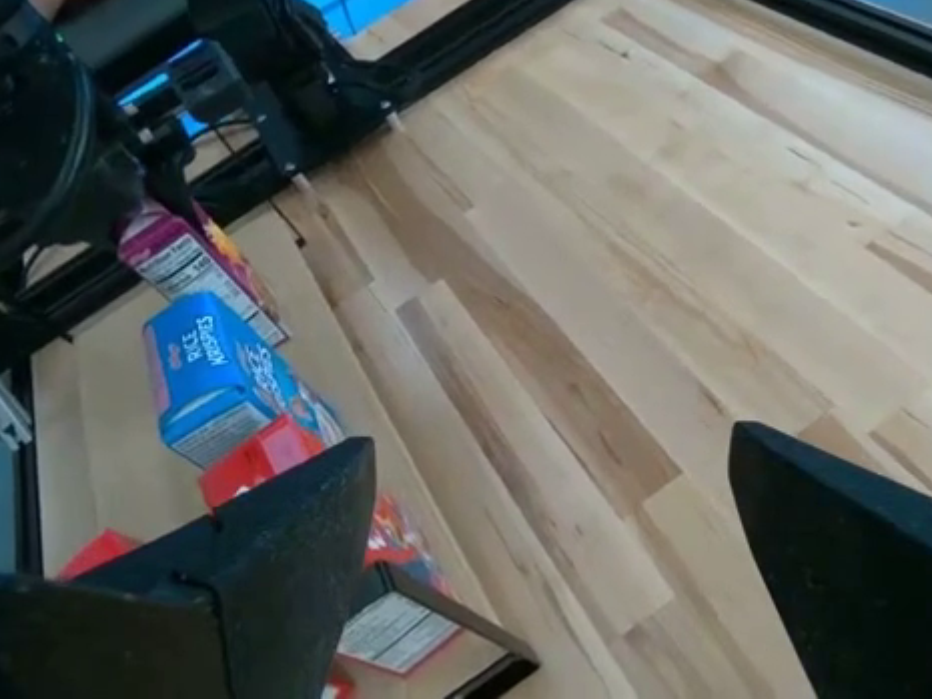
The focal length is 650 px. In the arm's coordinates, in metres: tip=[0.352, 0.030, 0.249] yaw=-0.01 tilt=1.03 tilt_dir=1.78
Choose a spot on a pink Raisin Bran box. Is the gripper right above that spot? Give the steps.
Pink Raisin Bran box: pixel (185, 257)
Going straight down, the gripper lands at: (701, 683)
Gap right in the image ≈ -0.239 m
Gap up in the image ≈ 0.212 m
Image right, in the arm's axes = (cos(yaw), sin(yaw)) = (cos(-0.01), sin(-0.01)) = (1.000, -0.010)
Image up, in the arm's axes = (-sin(yaw), cos(yaw)) = (0.010, 1.000)
Move = gap right × image right + gap up × image up = -0.239 × (1.000, -0.010) + 0.212 × (0.010, 1.000) = (-0.237, 0.214) m
Target = tip + move = (0.352, 0.030) + (-0.237, 0.214) = (0.115, 0.244) m
Length of the move = √((-0.237)² + 0.214²) = 0.319 m
Lined up (within 0.02 m)? 0.319 ≥ 0.02, so no
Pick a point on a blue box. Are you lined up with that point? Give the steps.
Blue box: pixel (225, 381)
Going straight down, the gripper lands at: (701, 683)
Gap right in the image ≈ -0.158 m
Gap up in the image ≈ 0.094 m
Image right, in the arm's axes = (cos(yaw), sin(yaw)) = (cos(-0.01), sin(-0.01)) = (1.000, -0.010)
Image up, in the arm's axes = (-sin(yaw), cos(yaw)) = (0.010, 1.000)
Move = gap right × image right + gap up × image up = -0.158 × (1.000, -0.010) + 0.094 × (0.010, 1.000) = (-0.157, 0.096) m
Target = tip + move = (0.352, 0.030) + (-0.157, 0.096) = (0.195, 0.126) m
Length of the move = √((-0.157)² + 0.096²) = 0.184 m
Lined up (within 0.02 m)? 0.184 ≥ 0.02, so no
